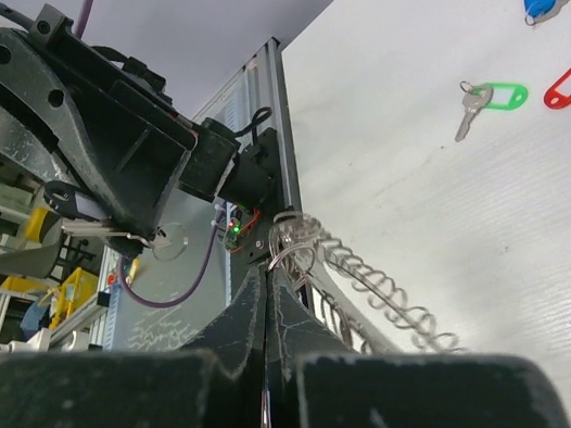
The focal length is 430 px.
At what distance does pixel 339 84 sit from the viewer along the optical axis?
0.542 metres

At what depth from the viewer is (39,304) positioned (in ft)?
10.205

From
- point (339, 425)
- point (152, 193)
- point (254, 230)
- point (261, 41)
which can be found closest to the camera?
point (339, 425)

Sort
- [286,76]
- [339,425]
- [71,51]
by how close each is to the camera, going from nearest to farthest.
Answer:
[339,425], [71,51], [286,76]

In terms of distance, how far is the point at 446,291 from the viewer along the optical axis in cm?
33.7

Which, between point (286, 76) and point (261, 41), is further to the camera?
point (261, 41)

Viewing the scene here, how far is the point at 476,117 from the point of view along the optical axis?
1.237ft

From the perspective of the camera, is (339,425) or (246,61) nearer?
(339,425)

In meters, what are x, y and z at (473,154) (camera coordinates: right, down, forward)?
(0.160, -0.050, 0.365)

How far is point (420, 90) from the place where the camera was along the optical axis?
1.430 ft

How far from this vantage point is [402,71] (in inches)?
18.37

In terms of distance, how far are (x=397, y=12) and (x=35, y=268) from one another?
333.9cm

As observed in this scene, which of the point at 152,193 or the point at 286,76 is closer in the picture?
the point at 152,193

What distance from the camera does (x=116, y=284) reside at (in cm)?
82.8

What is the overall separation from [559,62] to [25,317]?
356.3 centimetres

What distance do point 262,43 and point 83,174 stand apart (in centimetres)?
64.0

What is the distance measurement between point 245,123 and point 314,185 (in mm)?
224

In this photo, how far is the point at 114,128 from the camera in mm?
203

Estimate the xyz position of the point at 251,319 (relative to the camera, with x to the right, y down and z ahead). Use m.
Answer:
(-0.008, 0.024, 0.095)

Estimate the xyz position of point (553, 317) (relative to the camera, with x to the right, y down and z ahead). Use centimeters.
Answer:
(17.5, 6.8, 27.7)

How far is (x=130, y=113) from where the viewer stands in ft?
0.679

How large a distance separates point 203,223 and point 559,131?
48.3 cm

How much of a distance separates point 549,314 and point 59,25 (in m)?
0.331
